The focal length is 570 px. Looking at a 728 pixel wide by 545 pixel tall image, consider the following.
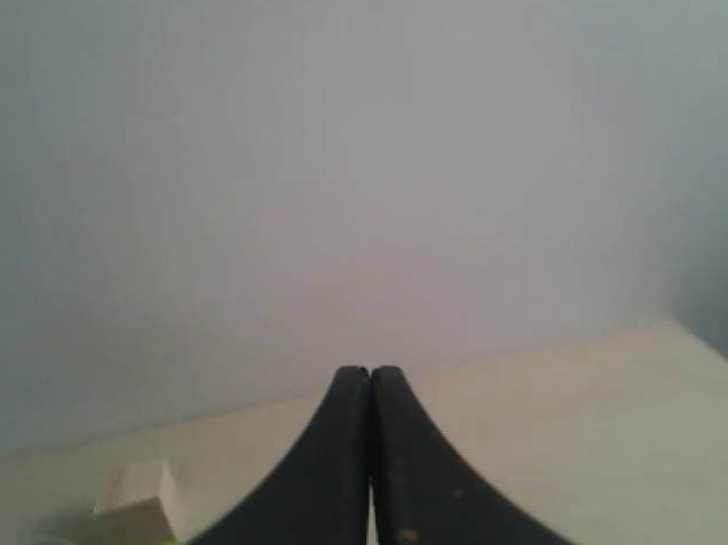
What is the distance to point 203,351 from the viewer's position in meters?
0.71

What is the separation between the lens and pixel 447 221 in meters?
0.66

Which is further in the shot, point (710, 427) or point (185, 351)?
point (185, 351)

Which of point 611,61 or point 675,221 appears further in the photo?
point 675,221

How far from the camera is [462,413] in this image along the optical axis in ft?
2.11

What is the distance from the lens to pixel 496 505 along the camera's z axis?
0.234 ft

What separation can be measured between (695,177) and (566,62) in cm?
21.5

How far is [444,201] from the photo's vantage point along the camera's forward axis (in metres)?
0.65

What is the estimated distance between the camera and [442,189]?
2.092 ft

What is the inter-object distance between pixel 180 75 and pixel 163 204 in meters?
0.14

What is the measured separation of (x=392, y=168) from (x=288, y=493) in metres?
0.57

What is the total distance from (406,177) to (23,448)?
0.59m

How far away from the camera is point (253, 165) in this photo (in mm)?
606

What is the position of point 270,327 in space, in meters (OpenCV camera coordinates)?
(-0.114, 0.067, 0.699)

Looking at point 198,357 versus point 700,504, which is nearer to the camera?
point 700,504

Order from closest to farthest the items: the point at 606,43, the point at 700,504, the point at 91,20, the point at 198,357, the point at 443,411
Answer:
the point at 700,504
the point at 91,20
the point at 606,43
the point at 443,411
the point at 198,357

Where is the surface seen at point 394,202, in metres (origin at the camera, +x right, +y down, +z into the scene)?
(0.035, -0.079, 0.640)

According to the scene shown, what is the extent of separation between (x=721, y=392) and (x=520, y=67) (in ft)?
1.30

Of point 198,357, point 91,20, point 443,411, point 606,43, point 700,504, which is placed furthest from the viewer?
point 198,357

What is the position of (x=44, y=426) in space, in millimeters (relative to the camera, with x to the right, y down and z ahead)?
(-402, 194, 733)

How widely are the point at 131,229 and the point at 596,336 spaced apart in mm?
574

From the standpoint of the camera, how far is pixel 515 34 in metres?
0.57

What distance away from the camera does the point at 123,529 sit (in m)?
0.55
